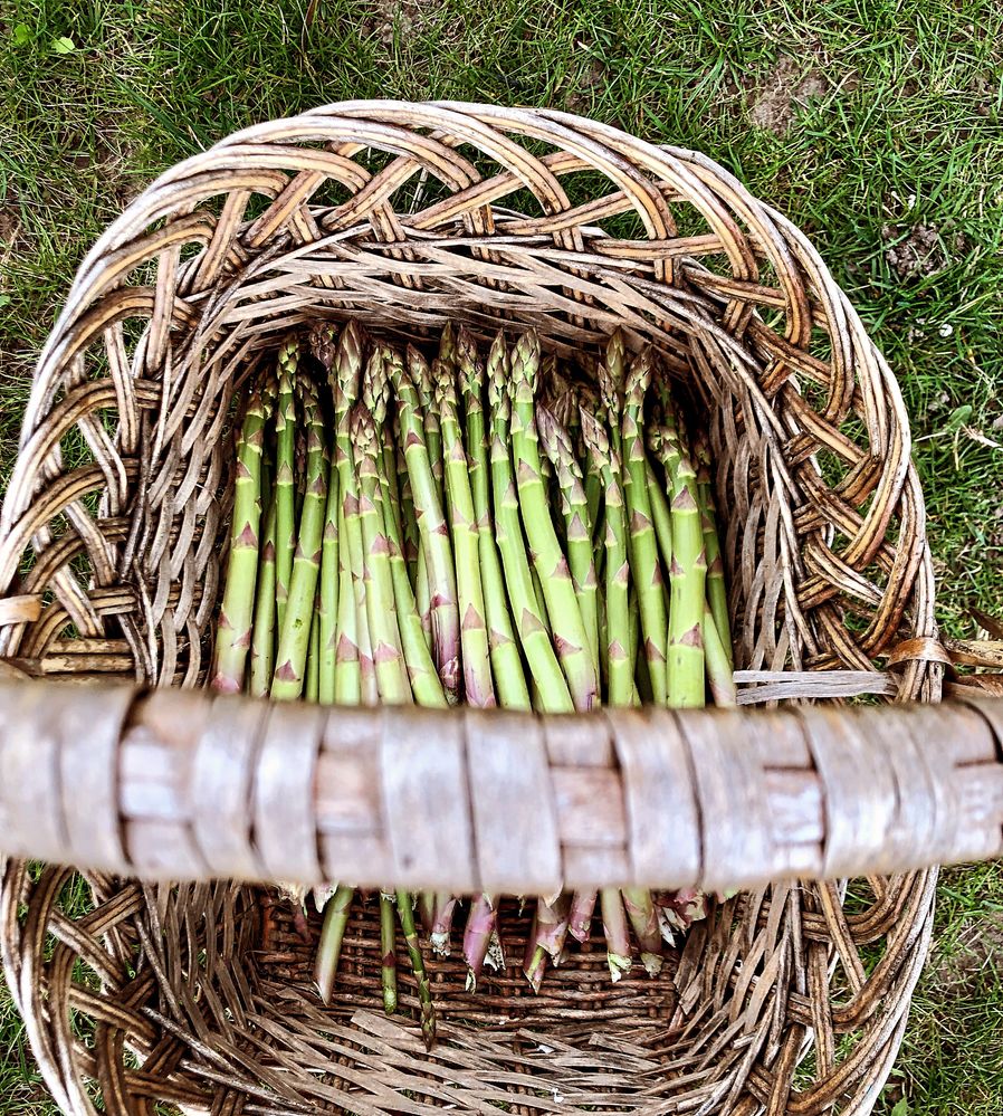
Give the depth of the bundle of asparagus relative to the camera. [cm] Tell me briefly. About 46.7cm.
Which is closest to the camera between the point at (592, 845) and the asparagus spear @ (547, 535)? Tell me briefly. the point at (592, 845)
Quick one: depth of the light green stalk @ (517, 547)? [cm] Tell me briefly. The camera is 46.6cm from the light green stalk @ (517, 547).
